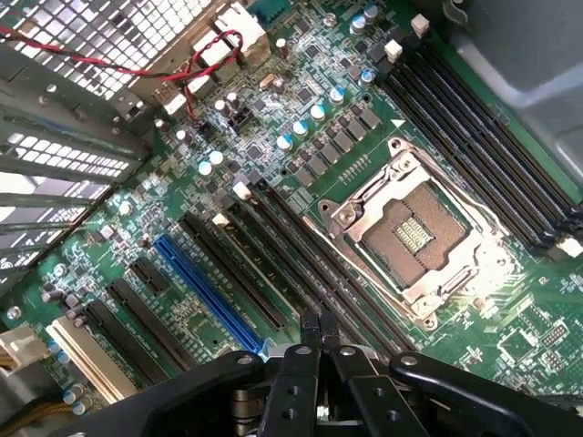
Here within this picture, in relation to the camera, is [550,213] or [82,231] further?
[82,231]

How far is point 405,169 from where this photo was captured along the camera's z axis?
207 millimetres

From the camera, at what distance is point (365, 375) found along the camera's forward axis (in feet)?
0.316

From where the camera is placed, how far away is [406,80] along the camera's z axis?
0.206m

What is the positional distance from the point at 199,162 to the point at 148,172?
0.032 metres

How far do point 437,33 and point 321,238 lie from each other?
0.139 m

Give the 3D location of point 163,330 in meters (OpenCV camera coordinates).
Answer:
(-0.079, 0.067, 0.221)

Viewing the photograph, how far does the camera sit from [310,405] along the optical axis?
0.259 ft

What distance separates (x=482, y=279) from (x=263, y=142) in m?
0.154

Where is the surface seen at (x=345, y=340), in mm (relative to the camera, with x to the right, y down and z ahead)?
(33, 70, 213)

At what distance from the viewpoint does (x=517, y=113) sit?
8.12 inches

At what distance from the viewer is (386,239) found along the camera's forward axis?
0.212 m

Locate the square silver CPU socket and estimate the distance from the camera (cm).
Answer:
[420, 231], 21.2 cm

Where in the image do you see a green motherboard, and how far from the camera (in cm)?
(273, 137), 21.7 cm

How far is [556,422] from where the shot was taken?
0.244ft

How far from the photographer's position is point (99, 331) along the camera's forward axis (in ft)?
0.739

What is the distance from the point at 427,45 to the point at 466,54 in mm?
24
